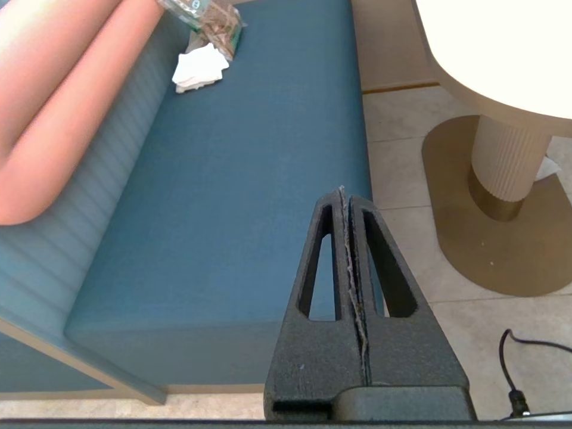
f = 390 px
3D dist the point at (514, 233) to the point at (229, 356) (meters): 0.865
the point at (148, 26) distance from lens (meters): 0.927
sensor-to-point at (514, 233) distance (meters): 1.077
further back: the point at (74, 178) or the point at (512, 271): point at (512, 271)
the point at (229, 356)-the point at (417, 204) closer to camera: point at (229, 356)
